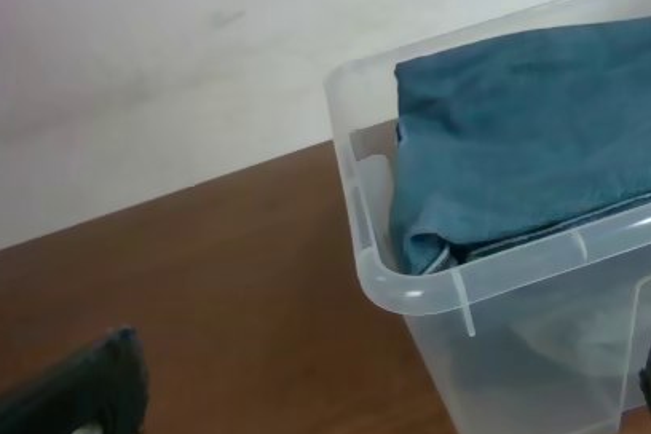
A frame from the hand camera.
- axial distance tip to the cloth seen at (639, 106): 8 in
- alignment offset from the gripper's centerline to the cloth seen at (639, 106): right by 5 in, down by 1 in
